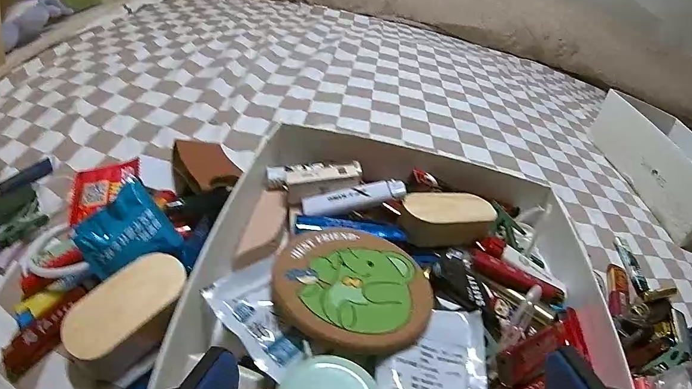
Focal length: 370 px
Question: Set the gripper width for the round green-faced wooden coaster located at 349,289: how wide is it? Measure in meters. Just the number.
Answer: 0.093

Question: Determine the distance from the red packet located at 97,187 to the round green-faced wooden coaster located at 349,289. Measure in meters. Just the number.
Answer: 0.219

